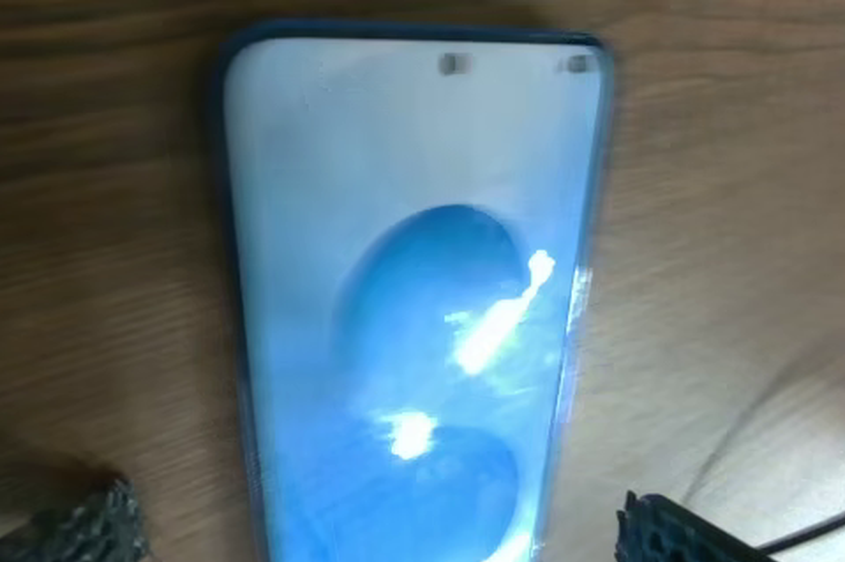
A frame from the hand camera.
<question>Quick sanity check: is the slim blue-screened smartphone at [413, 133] closer than 0.029m to the end effector tips? Yes or no?</question>
<answer>no</answer>
